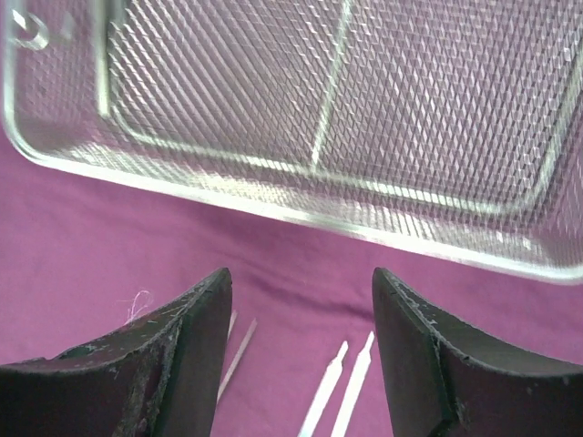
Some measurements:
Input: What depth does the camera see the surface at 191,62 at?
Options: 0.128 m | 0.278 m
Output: 0.278 m
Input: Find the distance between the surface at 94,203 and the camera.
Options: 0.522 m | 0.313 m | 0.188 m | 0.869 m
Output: 0.313 m
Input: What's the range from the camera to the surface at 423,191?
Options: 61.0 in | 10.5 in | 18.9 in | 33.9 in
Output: 10.5 in
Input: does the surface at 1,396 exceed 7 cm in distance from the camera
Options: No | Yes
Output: No
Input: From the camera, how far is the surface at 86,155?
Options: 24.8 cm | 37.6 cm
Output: 24.8 cm
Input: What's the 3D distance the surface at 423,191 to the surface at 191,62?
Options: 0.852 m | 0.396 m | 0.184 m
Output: 0.184 m
